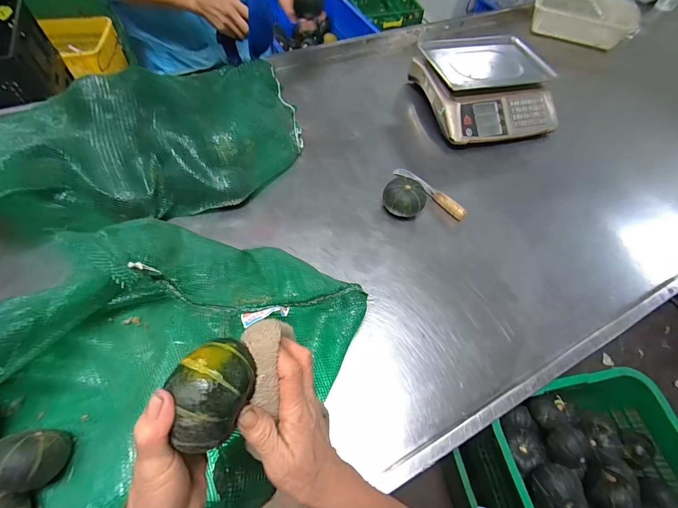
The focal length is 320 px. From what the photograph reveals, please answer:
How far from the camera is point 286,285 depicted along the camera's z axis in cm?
54.5

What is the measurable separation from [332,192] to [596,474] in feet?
2.73

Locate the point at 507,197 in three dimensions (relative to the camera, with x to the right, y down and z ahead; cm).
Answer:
(40.0, -13.4, 75.1)

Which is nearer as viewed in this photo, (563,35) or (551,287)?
(551,287)

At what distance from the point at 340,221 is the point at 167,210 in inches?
14.45

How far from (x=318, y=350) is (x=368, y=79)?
89.3cm

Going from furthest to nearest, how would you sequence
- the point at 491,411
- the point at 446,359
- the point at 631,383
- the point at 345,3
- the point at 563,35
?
the point at 345,3, the point at 563,35, the point at 631,383, the point at 446,359, the point at 491,411

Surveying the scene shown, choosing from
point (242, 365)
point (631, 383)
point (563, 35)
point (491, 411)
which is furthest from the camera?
point (563, 35)

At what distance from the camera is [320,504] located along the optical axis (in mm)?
256

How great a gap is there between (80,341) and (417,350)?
56.8 cm

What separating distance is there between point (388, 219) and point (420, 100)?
0.47m

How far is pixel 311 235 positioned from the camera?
68.1 centimetres

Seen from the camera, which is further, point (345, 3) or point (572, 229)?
point (345, 3)

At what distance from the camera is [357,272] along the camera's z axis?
25.37 inches

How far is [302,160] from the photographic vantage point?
0.79m

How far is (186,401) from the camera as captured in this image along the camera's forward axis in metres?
0.22

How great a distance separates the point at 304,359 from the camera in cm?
29.5

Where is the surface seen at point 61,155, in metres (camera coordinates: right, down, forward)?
(-0.490, -0.174, 0.560)

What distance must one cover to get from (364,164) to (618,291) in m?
0.61

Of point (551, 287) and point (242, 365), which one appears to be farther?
point (551, 287)

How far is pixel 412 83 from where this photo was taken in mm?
984

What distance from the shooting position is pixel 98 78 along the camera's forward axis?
71.5 centimetres

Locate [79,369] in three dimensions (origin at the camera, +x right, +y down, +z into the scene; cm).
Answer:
(-41.8, 18.6, 51.1)
